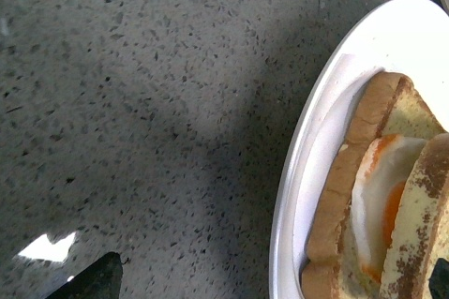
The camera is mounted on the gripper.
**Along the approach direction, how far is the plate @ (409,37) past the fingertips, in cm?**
12.9 cm ahead.

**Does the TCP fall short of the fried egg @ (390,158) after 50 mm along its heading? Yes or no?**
Yes.

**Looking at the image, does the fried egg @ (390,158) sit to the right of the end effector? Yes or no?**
Yes.

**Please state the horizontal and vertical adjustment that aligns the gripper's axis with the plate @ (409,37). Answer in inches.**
You'd move 3.1 in right and 1.7 in up.

